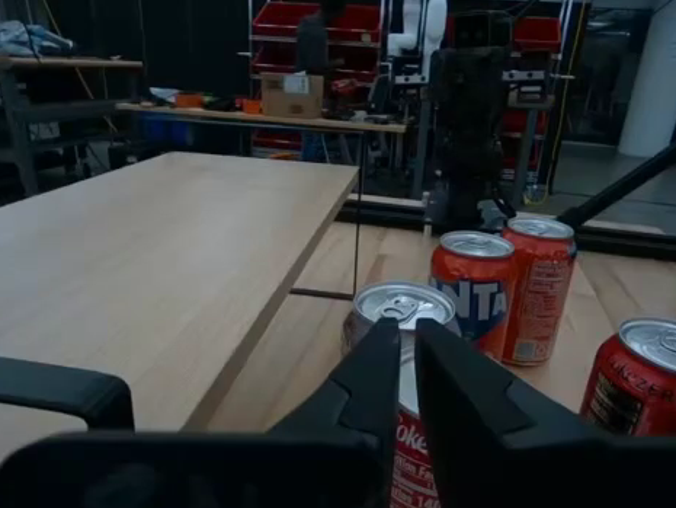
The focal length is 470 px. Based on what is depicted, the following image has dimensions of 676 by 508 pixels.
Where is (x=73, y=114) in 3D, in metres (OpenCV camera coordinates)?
(-1.791, -0.948, 3.298)

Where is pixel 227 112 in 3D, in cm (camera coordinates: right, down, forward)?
(-74.5, -95.8, 325.7)

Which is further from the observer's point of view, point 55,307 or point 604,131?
point 604,131

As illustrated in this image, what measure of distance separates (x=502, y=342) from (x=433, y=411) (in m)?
0.30

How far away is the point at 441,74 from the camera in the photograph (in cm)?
54.3

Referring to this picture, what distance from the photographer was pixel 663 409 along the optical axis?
204mm

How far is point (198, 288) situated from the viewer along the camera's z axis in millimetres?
196

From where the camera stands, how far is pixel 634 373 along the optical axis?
0.21m

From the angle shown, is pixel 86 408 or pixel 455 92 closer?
pixel 86 408

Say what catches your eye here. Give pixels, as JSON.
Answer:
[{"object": "silver-topped can", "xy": [399, 309]}]

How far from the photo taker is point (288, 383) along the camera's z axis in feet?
1.22

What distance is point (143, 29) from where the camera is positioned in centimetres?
364.8

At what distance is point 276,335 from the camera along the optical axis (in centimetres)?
43.7

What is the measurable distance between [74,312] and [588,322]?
0.47 metres

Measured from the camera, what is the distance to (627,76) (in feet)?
12.06

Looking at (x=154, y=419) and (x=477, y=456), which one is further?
(x=154, y=419)

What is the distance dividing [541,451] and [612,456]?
0.51 inches

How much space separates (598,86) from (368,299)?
430.9 cm
